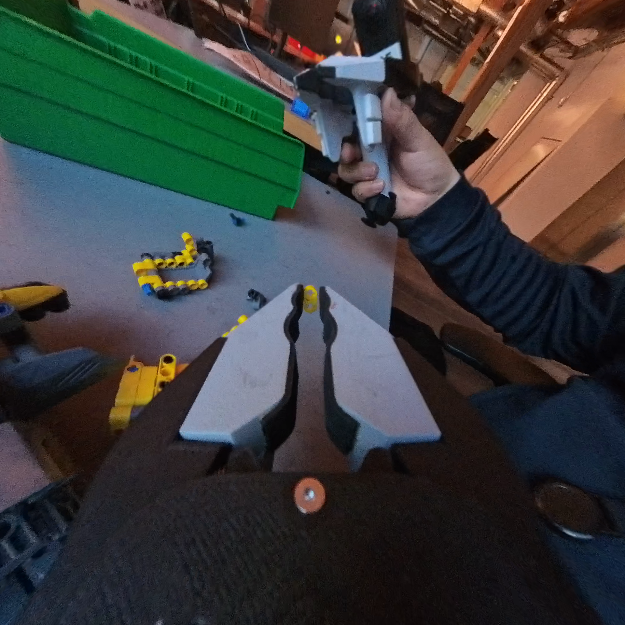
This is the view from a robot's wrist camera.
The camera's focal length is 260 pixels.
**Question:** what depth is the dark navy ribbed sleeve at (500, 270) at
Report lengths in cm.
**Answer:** 30.1 centimeters

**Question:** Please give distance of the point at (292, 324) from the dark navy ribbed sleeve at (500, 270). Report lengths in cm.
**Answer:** 30.1 centimeters

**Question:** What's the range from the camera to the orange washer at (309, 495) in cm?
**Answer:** 5.3 centimeters

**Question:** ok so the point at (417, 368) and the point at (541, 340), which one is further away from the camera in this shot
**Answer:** the point at (541, 340)

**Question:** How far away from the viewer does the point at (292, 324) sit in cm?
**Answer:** 10.7 centimeters

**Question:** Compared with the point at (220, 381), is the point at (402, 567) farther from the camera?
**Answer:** no

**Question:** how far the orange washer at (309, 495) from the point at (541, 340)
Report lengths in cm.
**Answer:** 38.2 centimeters

